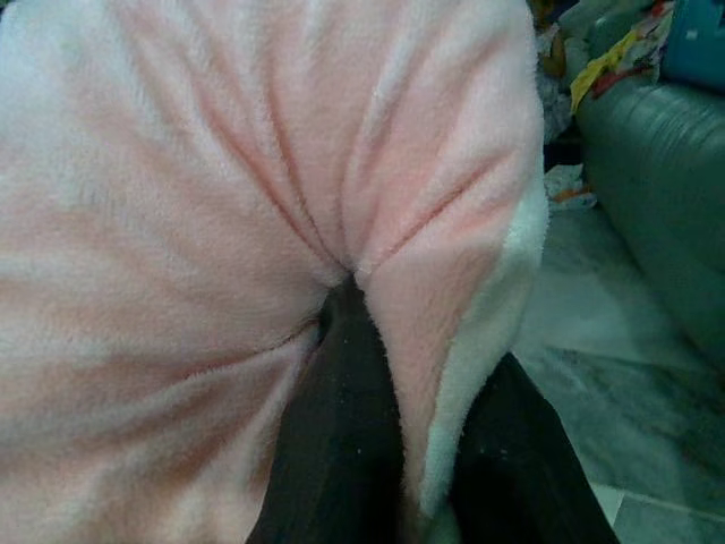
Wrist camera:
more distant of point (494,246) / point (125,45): Point (125,45)
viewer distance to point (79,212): 8.2 cm
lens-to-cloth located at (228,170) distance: 8.3 cm
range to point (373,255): 7.8 cm
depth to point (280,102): 8.2 cm
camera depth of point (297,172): 8.4 cm
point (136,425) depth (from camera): 8.1 cm
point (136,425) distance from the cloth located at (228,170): 4.8 cm
